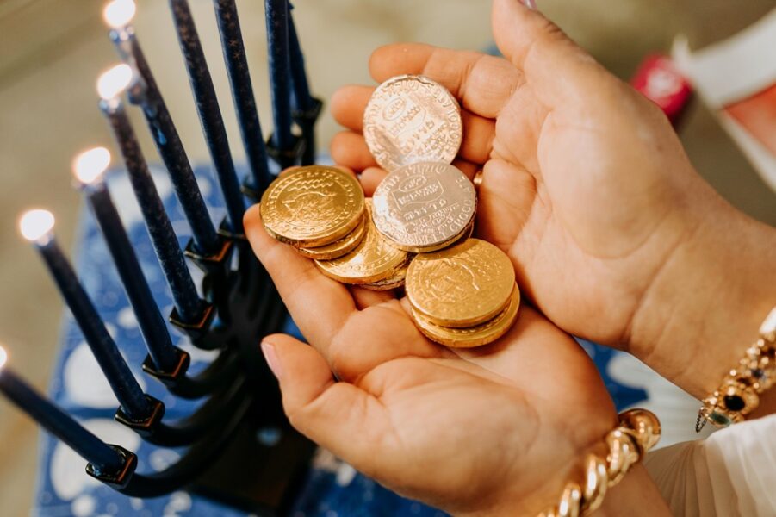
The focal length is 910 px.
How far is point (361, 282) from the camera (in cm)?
47.7
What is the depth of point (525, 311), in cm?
48.1
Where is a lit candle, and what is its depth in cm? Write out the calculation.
Pixel: (149, 196)
Endpoints: (105, 72), (193, 320)
Span in the image = √((193 − 105)² + (320 − 72)²) = 263 px
Actual span ≈ 11.0 cm
Depth = focal length × actual span ÷ span in the image = 910 × 11.0 ÷ 263 = 38.1 cm
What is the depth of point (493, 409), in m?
0.415
